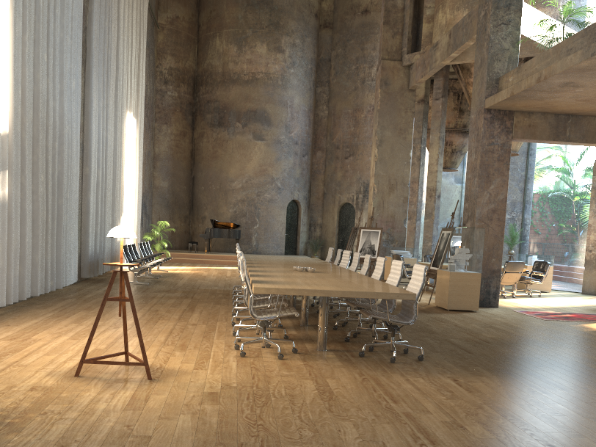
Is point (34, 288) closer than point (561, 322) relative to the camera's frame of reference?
Yes

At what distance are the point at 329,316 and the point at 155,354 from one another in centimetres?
416

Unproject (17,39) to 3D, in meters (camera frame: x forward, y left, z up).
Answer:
(9.29, 3.91, 2.55)

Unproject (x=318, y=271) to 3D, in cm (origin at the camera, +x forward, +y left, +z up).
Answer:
(925, -30, -69)

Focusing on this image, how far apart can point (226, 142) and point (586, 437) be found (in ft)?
74.1

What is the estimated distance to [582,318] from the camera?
1165 cm

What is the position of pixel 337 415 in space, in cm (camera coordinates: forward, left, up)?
(456, -29, -138)

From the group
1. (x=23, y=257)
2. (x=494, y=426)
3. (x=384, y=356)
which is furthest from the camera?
(x=23, y=257)

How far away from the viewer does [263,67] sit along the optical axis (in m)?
25.8

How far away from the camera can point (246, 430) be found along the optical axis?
409 cm

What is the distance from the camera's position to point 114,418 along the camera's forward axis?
4193mm

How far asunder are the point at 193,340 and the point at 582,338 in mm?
5603

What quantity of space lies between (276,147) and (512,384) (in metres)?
20.8

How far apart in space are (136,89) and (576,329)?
47.7 feet

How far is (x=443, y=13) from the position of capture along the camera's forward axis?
17.2 m

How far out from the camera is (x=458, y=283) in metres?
11.8

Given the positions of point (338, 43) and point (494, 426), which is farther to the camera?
point (338, 43)

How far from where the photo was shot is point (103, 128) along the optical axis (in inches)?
594

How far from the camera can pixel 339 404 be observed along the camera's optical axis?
191 inches

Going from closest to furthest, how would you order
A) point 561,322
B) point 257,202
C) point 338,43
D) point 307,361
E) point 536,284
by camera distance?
point 307,361
point 561,322
point 536,284
point 257,202
point 338,43

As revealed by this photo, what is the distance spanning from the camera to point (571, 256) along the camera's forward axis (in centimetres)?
3696

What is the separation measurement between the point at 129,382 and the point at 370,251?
13.1 meters

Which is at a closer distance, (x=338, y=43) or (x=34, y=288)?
(x=34, y=288)
